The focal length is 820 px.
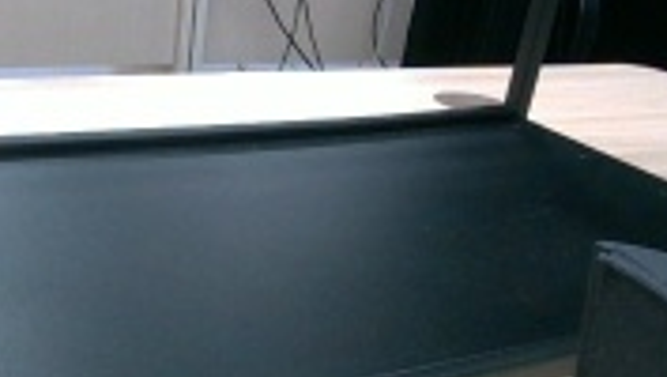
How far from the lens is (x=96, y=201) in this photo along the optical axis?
0.315 m

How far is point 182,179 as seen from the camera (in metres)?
0.347

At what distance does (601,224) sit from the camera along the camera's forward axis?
1.256ft

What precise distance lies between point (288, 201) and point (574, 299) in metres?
0.116

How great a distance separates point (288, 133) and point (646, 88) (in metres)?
0.357

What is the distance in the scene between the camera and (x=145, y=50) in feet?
5.073

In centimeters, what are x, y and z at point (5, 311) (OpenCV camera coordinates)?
(-10.2, 3.8, 24.1)

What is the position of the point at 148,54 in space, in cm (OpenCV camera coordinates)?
(-35.7, -25.7, 155.3)

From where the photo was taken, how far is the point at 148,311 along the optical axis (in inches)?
10.07

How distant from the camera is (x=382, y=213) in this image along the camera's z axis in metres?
0.354

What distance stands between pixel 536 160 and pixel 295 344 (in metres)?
0.223

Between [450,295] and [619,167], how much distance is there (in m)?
0.181

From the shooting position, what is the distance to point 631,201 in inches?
16.17

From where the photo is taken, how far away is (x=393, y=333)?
0.273 m

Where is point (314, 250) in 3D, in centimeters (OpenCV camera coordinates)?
(-0.8, 2.4, 31.4)

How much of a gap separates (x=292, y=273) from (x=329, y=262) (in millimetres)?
19

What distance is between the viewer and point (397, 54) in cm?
181.4

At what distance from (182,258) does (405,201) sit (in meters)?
0.116
